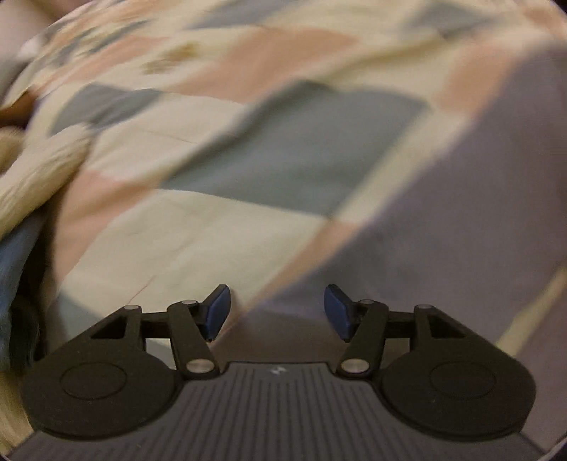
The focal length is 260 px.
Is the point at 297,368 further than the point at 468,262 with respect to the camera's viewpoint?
No

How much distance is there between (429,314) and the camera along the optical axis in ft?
0.272

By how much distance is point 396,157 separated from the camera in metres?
0.162

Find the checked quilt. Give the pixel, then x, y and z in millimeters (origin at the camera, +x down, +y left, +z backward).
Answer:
[220, 227], at (-1, 40, -174)

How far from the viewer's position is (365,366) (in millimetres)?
60

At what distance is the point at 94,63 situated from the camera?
0.282m

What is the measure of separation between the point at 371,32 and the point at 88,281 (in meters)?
0.357

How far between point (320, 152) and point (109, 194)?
0.176 metres

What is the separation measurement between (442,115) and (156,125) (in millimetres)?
249

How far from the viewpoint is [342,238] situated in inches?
6.15

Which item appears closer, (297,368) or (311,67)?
(297,368)

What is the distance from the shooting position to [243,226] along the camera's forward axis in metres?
0.171

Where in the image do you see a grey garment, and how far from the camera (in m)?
[461,220], 0.141 m

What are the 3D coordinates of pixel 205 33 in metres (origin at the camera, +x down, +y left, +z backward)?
(-0.246, 0.094, -0.257)

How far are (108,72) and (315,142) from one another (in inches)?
12.37

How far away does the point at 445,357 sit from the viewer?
5.6 centimetres

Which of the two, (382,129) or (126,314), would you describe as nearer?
(126,314)

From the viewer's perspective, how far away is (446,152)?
15.5 cm

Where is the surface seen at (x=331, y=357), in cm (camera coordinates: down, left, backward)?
(7.6, -3.0, -14.1)
